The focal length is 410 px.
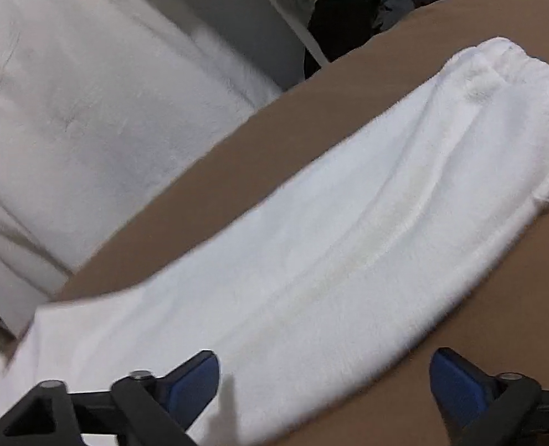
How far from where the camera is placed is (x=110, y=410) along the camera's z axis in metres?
0.083

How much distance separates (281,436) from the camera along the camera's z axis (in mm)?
150

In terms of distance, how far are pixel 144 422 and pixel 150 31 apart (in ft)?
2.381

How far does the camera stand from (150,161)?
707mm

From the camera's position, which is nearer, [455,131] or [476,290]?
[476,290]

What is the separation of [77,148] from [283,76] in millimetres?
437

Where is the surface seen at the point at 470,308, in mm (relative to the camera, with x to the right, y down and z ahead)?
(72, 31, 137)

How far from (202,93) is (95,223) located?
30.4 centimetres

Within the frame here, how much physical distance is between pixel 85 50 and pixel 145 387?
74.1 cm

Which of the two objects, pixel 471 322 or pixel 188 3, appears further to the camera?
pixel 188 3

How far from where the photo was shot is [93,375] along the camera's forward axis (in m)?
0.251

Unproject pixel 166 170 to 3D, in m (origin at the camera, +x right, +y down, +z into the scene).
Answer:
(-0.193, -0.095, 0.710)

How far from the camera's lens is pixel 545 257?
12.8 centimetres

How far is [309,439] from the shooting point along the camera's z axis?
0.466 ft

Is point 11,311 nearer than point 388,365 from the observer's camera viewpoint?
No

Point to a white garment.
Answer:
[51,100]

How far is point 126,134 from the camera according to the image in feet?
2.277

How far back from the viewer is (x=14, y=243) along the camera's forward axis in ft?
2.580
